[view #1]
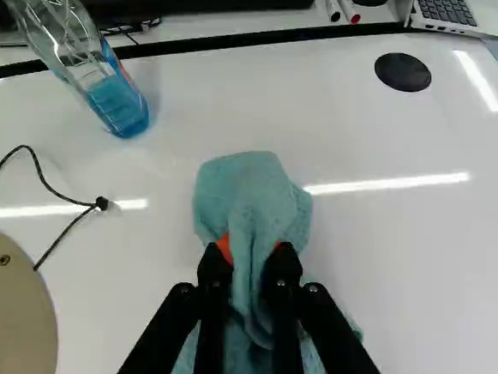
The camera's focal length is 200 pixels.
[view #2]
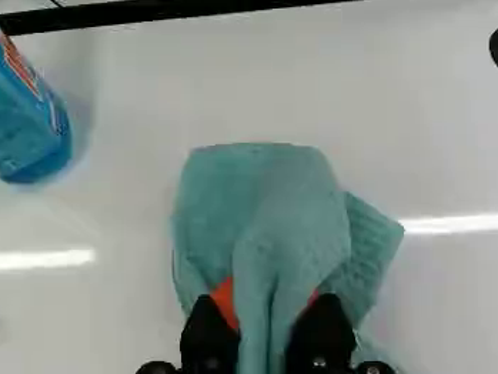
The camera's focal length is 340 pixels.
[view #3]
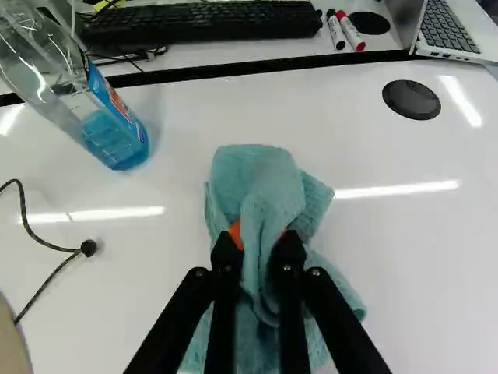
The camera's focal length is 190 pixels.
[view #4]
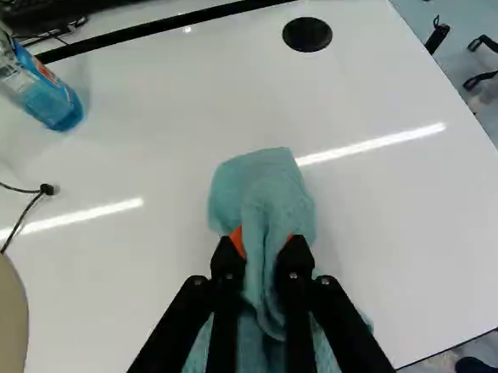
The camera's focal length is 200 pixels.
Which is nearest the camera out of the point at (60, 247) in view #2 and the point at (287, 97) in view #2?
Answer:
The point at (60, 247) in view #2
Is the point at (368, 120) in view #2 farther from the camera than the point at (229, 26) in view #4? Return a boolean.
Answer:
False
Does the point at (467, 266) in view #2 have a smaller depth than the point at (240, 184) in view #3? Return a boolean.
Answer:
False
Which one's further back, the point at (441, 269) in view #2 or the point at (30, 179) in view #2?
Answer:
The point at (30, 179) in view #2
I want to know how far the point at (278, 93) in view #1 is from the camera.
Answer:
33.3 centimetres
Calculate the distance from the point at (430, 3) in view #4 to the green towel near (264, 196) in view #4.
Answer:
242.0 centimetres
